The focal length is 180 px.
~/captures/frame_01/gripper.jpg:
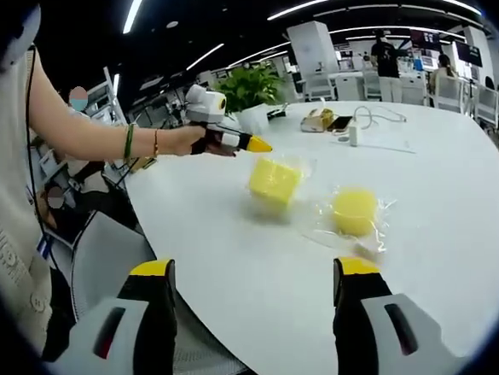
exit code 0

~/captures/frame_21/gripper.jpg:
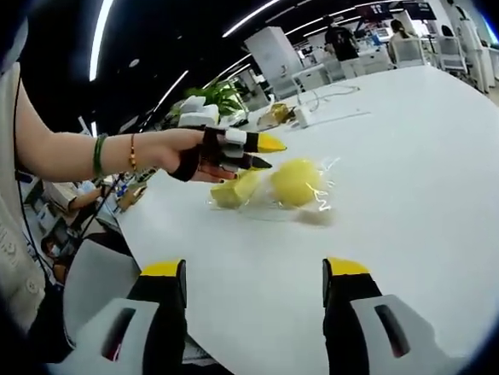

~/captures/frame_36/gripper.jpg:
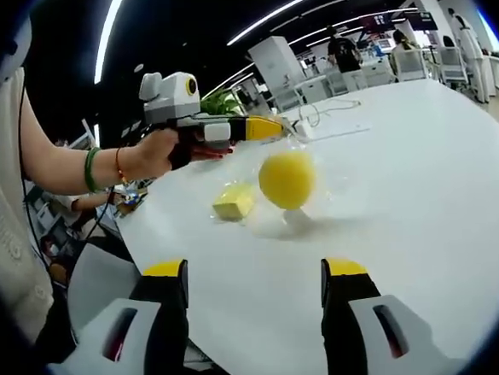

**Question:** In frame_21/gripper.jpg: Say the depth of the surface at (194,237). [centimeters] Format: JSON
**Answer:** {"value_cm": 35.7}

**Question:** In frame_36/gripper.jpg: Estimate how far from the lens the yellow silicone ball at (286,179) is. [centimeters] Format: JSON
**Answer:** {"value_cm": 23.8}

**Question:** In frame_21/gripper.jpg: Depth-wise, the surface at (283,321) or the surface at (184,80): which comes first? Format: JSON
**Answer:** {"value": "surface at (283,321)"}

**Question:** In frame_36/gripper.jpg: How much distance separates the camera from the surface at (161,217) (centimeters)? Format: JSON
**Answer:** {"value_cm": 66.0}

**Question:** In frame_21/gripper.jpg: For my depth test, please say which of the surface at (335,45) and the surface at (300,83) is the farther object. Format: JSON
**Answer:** {"value": "surface at (300,83)"}

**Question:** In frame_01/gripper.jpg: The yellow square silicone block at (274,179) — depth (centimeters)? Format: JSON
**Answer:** {"value_cm": 34.4}

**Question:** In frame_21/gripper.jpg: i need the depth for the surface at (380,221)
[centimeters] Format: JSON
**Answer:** {"value_cm": 16.7}

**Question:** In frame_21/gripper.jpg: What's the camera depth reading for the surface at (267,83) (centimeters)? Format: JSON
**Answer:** {"value_cm": 473.3}

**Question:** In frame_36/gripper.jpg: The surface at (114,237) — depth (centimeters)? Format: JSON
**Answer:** {"value_cm": 97.5}

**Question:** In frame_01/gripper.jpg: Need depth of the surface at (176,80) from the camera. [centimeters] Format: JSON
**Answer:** {"value_cm": 466.0}

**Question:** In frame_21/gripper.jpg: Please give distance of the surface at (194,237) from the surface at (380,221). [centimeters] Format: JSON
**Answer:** {"value_cm": 33.4}

